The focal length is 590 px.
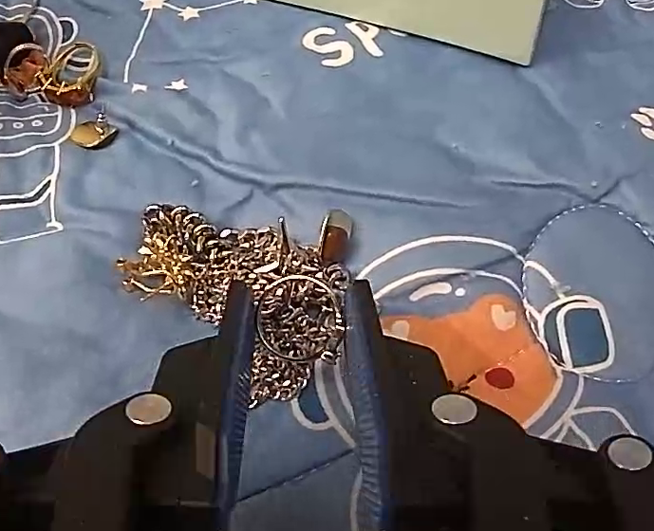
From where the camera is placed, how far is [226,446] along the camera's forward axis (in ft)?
0.26

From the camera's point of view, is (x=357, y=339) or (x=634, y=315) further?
(x=634, y=315)

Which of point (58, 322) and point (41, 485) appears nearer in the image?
point (41, 485)

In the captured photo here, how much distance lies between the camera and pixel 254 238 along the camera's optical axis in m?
0.15

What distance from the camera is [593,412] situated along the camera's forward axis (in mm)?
128

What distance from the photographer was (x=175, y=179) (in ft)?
0.53

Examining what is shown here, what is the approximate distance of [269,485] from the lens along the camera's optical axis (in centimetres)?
12.0

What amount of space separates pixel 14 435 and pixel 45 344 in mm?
25

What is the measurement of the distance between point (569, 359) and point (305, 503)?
0.235ft

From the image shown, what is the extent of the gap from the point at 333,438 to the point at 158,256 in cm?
6.4

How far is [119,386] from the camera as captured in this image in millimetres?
128

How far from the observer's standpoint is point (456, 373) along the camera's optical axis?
0.447 feet

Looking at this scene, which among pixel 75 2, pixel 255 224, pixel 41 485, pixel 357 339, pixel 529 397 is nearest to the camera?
pixel 41 485

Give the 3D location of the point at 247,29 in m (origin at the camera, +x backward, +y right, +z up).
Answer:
(-0.198, -0.029, 0.085)

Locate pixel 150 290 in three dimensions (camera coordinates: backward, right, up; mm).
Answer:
(-143, -44, -7)

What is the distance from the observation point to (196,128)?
0.17 metres

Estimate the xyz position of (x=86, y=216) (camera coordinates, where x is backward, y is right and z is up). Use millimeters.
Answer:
(-153, -67, 12)

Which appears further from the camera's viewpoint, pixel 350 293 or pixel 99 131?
pixel 99 131

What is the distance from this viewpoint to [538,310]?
14.4 cm

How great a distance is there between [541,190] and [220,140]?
96 millimetres

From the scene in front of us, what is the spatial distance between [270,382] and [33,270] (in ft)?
0.23

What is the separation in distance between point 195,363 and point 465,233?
87 millimetres

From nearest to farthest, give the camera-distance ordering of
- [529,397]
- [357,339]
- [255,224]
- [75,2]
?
[357,339], [529,397], [255,224], [75,2]
